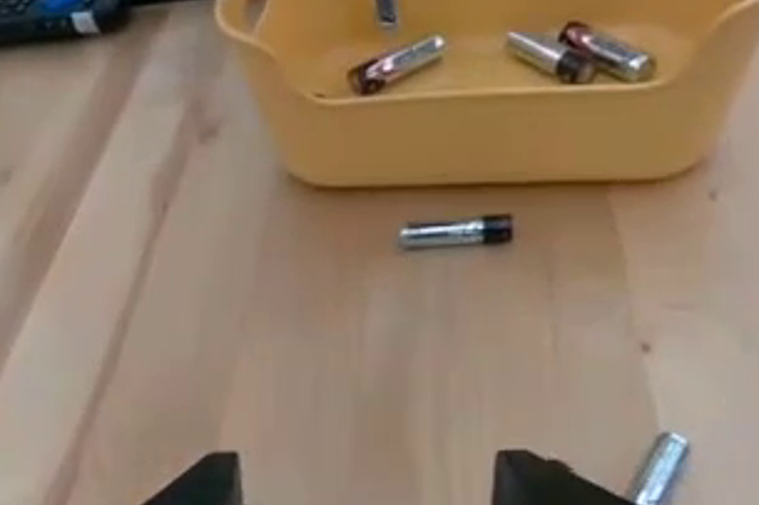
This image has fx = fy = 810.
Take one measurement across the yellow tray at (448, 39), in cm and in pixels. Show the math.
Real size ≈ 17.7 cm
Opposite edges: (230, 39), (757, 39)
Size in pixels = 757 - 230 = 527 px
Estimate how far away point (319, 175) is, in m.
0.333
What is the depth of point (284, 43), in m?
0.379
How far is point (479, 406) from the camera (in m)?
0.259
